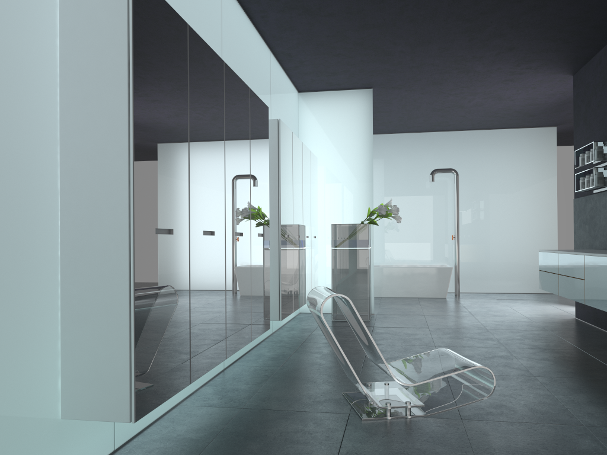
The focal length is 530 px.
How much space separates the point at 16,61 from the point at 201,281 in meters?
1.63

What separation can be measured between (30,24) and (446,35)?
5.38 m

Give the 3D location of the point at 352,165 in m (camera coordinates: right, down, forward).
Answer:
(0.83, -1.23, 8.83)

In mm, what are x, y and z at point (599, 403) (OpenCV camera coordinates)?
(2214, 1233, 3930)

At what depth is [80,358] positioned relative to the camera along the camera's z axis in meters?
2.58

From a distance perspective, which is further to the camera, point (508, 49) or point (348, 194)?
point (348, 194)

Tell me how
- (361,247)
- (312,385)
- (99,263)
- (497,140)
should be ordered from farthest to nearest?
(497,140), (361,247), (312,385), (99,263)

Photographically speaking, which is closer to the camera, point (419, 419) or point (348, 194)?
point (419, 419)

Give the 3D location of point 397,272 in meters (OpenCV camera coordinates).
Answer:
(2.02, 0.73, 11.31)

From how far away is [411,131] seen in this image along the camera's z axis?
40.4 ft

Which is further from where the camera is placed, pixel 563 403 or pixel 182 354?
pixel 563 403

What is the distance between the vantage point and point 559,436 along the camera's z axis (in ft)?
10.7

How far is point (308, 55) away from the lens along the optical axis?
7.23 m

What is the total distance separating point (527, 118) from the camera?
1106 cm

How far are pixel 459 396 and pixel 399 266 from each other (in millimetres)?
7762

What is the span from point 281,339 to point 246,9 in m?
3.89

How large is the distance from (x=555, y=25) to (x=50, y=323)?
636cm

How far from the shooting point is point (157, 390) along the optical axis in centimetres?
278

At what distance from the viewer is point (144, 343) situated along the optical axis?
264 cm

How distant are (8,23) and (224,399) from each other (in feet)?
9.58

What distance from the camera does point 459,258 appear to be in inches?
454

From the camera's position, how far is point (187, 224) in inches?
126

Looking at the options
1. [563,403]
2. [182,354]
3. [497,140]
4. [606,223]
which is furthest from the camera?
[497,140]
